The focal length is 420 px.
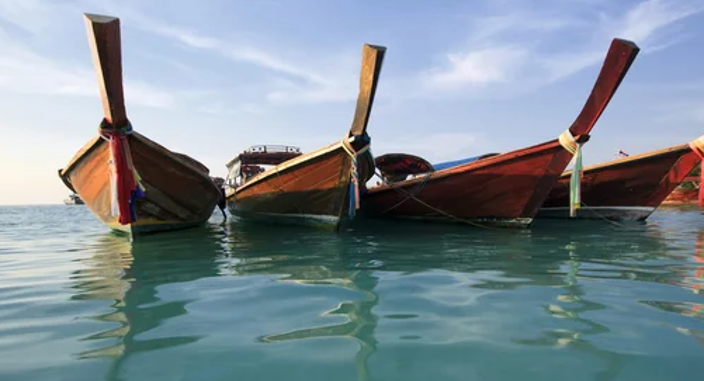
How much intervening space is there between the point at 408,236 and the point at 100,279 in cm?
509

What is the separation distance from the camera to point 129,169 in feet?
22.4

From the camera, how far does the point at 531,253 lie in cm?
564

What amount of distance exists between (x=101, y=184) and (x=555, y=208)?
41.1 ft

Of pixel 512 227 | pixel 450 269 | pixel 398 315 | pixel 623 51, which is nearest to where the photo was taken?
pixel 398 315

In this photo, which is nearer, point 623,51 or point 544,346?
point 544,346

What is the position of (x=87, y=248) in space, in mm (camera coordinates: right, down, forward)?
(-4705, 1033, 7866)

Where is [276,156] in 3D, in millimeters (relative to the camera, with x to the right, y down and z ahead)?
(-2912, -1306, 16607)

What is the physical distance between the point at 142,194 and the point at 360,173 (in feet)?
12.5

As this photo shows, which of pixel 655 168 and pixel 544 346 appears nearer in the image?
pixel 544 346

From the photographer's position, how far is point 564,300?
3070 mm

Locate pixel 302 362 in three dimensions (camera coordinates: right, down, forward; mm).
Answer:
(-232, 825, 2049)

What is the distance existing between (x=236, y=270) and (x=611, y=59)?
7.02 m

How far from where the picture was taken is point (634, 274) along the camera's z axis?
398 cm

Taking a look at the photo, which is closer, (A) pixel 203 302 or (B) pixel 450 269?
(A) pixel 203 302

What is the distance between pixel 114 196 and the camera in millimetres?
6671

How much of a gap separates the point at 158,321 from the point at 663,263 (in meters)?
5.15

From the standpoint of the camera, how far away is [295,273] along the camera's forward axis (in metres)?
4.47

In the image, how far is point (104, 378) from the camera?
6.49 ft

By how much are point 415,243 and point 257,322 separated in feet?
14.7

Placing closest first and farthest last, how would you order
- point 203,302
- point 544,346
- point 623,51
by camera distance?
point 544,346
point 203,302
point 623,51

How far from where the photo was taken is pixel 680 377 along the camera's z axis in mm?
1755

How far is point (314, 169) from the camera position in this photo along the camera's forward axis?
865 cm
